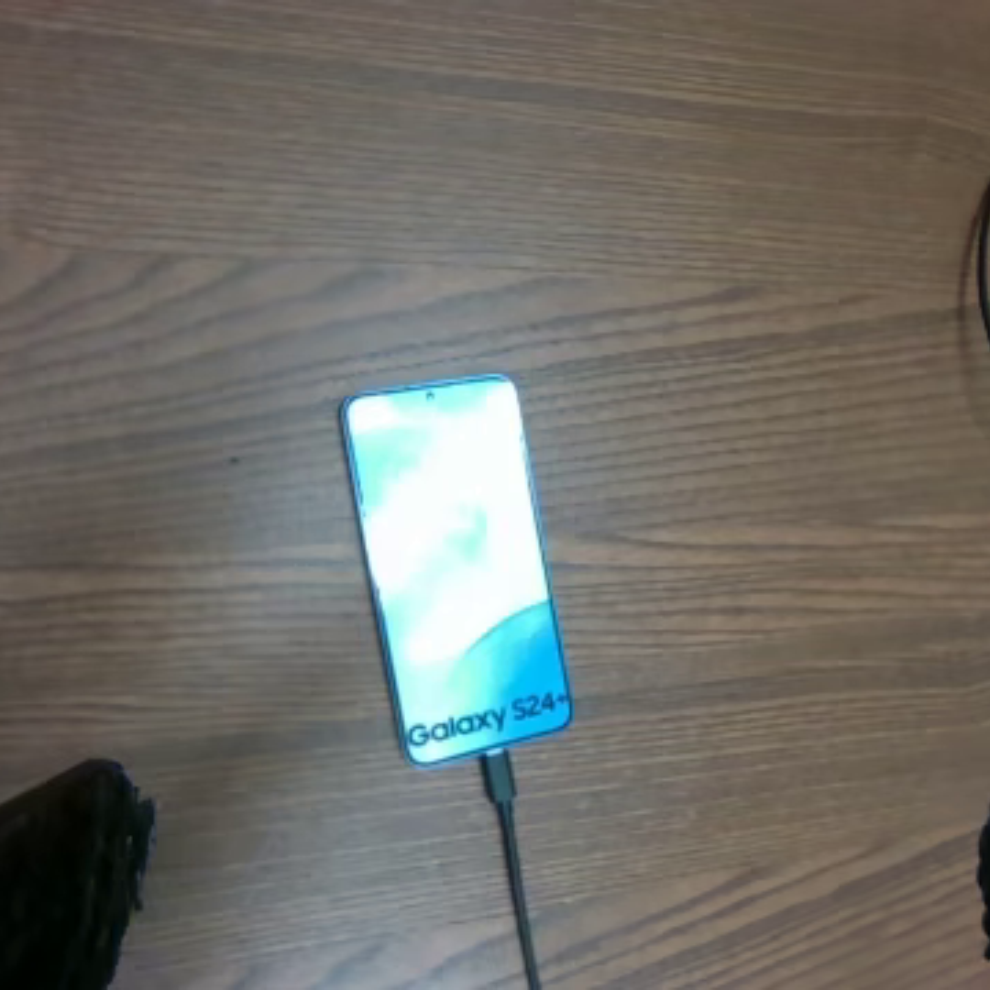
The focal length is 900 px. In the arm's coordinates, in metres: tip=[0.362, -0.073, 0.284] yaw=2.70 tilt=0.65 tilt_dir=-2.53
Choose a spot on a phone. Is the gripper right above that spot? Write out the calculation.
Phone: at (438, 435)
Where the gripper would land: (325, 642)
Gap right in the picture ~ 0.043 m
Gap up in the picture ~ 0.088 m
Picture right, in the arm's axes = (cos(yaw), sin(yaw)) = (cos(2.70), sin(2.70)) = (-0.904, 0.427)
Picture up, in the arm's axes = (-sin(yaw), cos(yaw)) = (-0.427, -0.904)
Move = gap right * picture right + gap up * picture up = 0.043 * (-0.904, 0.427) + 0.088 * (-0.427, -0.904) = (-0.076, -0.061) m
Goal = tip + move = (0.362, -0.073) + (-0.076, -0.061) = (0.286, -0.134) m
Distance to move = sqrt((-0.076)**2 + (-0.061)**2) = 0.097 m
Lined up (within 0.02 m)? 0.097 >= 0.02, so no
